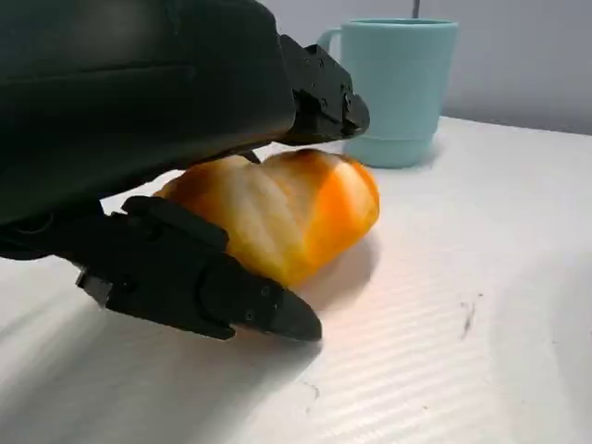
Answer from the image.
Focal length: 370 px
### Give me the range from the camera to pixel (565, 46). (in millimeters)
328 mm.

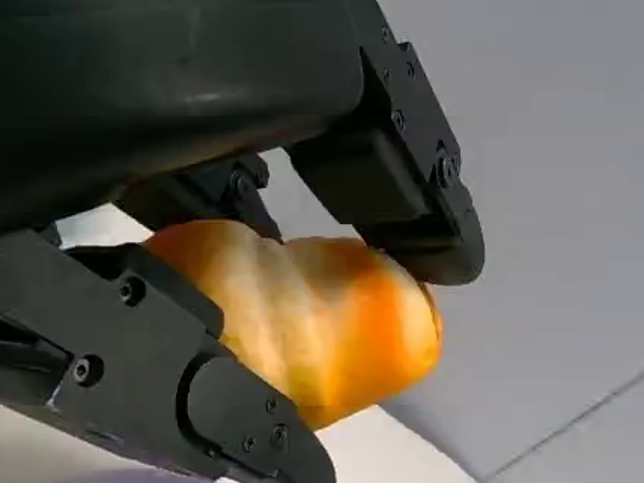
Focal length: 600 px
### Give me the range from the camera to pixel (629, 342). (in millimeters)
374 mm.

